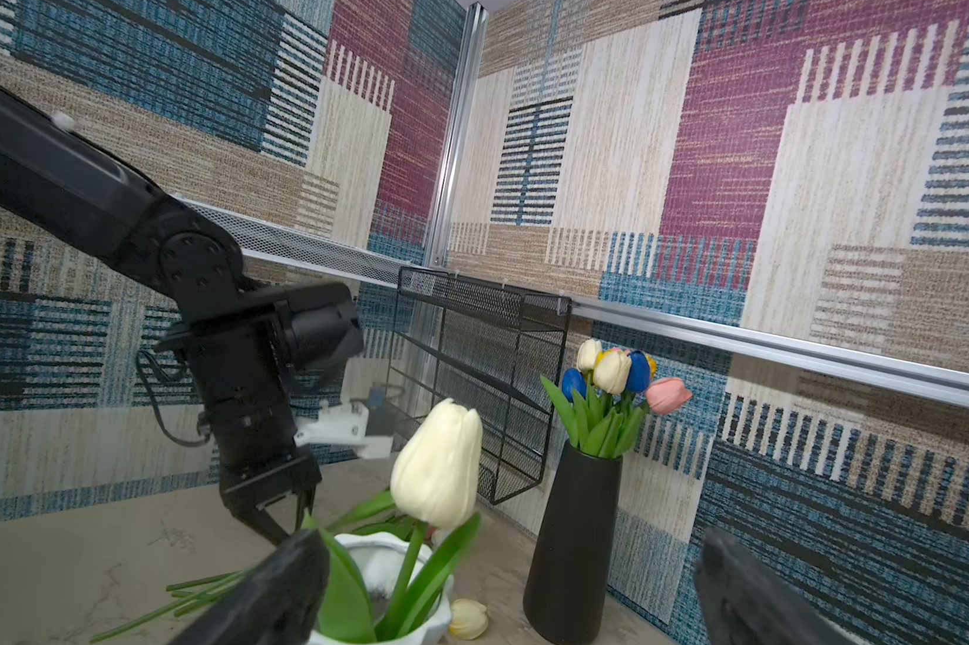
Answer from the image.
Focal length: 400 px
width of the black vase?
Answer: Approximately 8.8 cm
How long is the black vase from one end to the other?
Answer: Approximately 21.1 cm
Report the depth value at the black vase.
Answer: Approximately 46.6 cm
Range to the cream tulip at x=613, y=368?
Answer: Approximately 42.5 cm
